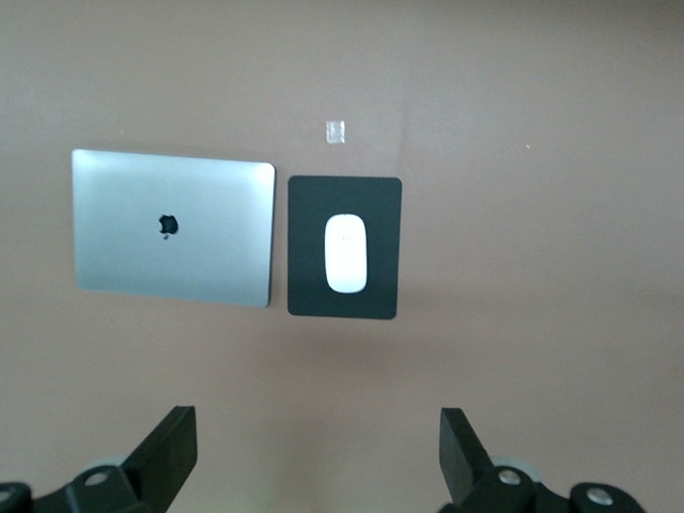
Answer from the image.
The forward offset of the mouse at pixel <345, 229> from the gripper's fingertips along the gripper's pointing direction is 44cm.
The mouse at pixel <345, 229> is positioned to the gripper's right.
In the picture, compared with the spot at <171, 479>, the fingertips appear higher.
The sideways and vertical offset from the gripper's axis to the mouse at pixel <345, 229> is 1cm right and 7cm up.
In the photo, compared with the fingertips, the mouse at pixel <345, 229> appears higher.
